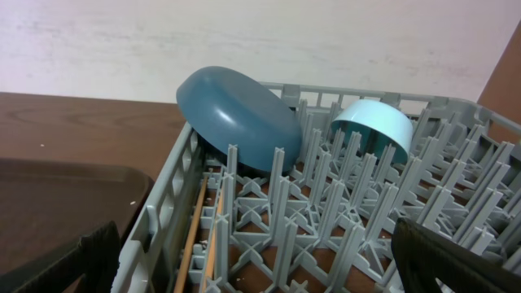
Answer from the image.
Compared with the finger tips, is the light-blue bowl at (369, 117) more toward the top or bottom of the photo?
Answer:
top
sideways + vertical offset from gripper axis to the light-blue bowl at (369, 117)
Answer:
right 14.7 centimetres / down 4.1 centimetres
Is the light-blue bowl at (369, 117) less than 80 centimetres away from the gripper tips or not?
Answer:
yes
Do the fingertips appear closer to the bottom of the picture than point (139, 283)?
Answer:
no
